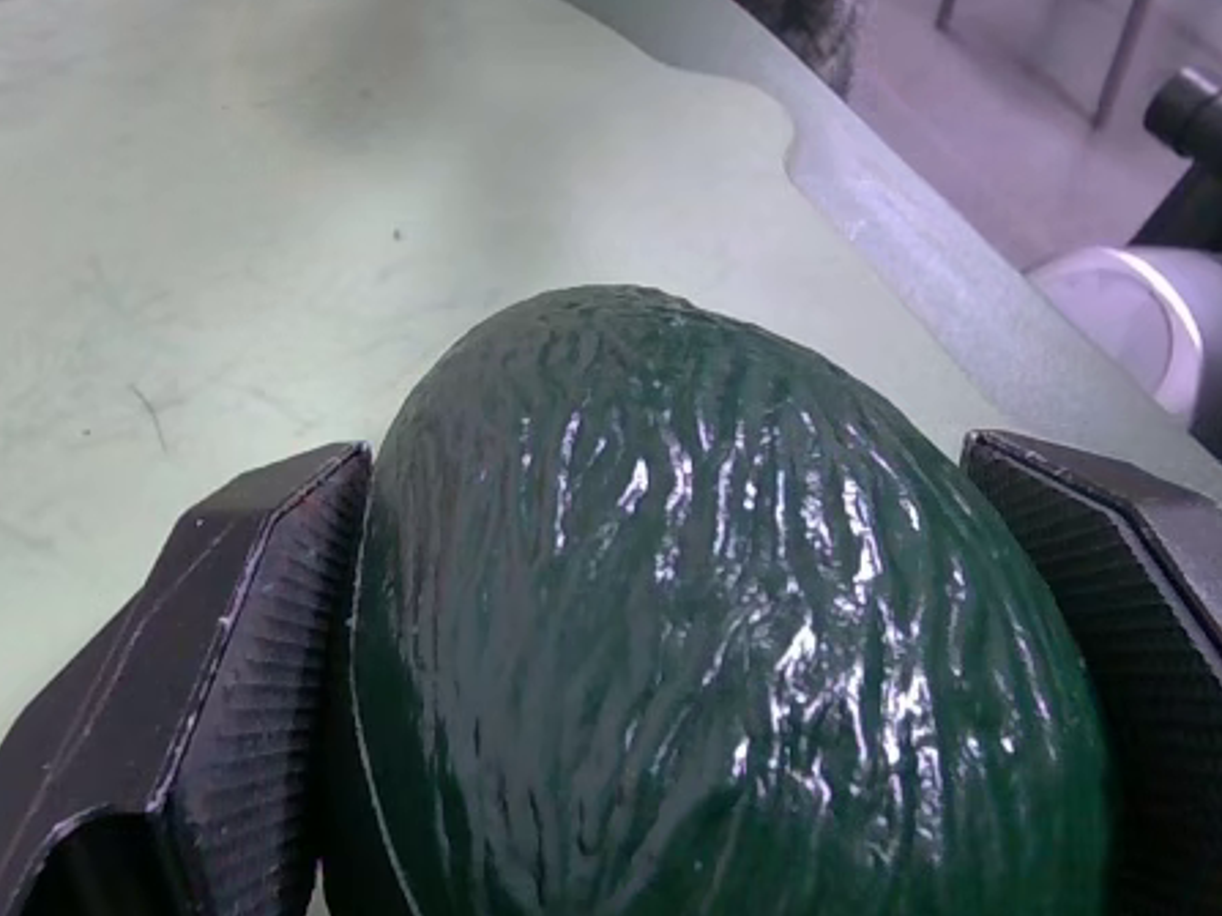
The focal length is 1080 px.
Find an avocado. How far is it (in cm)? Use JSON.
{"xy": [720, 742], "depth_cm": 6.0}
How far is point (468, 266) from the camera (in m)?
0.166
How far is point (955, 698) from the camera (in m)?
0.064
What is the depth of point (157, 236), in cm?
17.0
